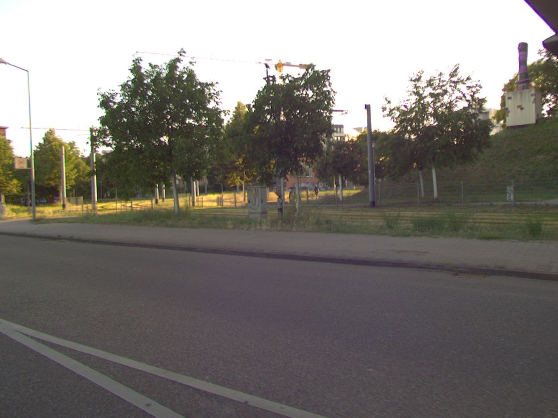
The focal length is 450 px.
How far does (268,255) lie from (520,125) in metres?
36.1

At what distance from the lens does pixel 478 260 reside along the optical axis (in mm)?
8701

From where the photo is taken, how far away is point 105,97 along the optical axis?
65.0ft

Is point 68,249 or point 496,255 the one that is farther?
point 68,249

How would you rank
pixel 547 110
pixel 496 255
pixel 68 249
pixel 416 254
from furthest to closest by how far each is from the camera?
pixel 547 110 > pixel 68 249 > pixel 416 254 > pixel 496 255

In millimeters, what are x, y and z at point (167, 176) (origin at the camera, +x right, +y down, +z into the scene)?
(-5085, -1447, 21033)

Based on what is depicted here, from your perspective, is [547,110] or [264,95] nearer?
[264,95]

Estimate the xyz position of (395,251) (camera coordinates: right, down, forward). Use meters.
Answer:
(2.73, 0.95, 10.50)

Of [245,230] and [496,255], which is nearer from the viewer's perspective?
[496,255]

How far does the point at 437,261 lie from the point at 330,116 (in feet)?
33.3

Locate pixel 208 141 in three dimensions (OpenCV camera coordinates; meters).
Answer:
(-3.13, -2.94, 20.45)

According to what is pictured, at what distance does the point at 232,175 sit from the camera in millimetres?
46633

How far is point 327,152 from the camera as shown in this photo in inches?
686

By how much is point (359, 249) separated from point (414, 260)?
6.08 ft

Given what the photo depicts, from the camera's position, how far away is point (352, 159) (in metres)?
32.6

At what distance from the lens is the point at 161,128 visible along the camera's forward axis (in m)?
21.0

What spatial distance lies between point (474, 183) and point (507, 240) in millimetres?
25134

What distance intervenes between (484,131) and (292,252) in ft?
61.6

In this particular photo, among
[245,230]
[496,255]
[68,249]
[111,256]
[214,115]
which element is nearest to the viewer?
[496,255]

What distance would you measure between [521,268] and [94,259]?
961 centimetres

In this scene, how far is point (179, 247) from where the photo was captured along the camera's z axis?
42.4 feet

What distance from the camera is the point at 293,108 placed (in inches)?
655

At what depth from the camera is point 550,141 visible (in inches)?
1354
